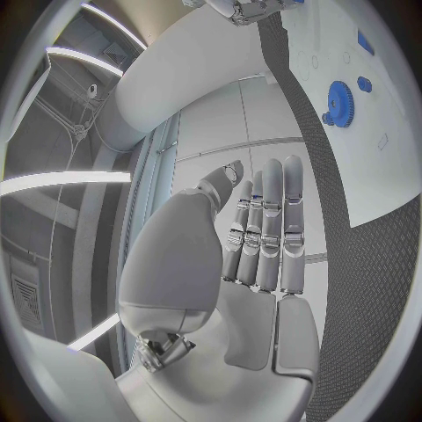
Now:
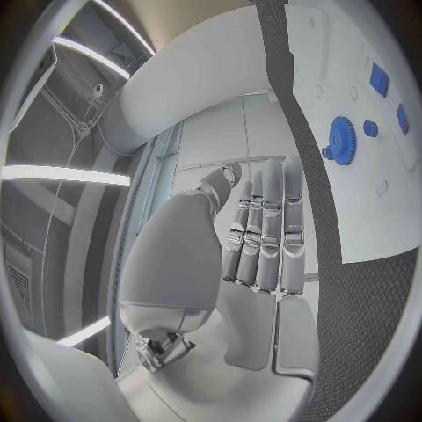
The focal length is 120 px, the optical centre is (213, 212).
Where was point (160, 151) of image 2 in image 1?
[159, 144]
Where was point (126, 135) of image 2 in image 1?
[123, 133]
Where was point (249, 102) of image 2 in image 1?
[246, 85]
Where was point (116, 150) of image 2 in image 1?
[115, 149]
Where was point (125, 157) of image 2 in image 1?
[124, 154]
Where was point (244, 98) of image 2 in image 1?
[241, 83]
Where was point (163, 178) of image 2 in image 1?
[163, 171]
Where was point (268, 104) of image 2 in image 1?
[266, 86]
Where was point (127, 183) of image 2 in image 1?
[128, 179]
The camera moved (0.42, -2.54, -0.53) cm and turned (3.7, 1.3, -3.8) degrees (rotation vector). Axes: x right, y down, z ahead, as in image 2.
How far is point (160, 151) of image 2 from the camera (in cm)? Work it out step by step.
In image 1: (159, 144)
Lens distortion: too large to triangulate
Depth by eye ~ 209.6 cm
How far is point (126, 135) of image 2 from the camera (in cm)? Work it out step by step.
In image 1: (123, 133)
Lens distortion: too large to triangulate
Depth by eye ~ 131.4 cm
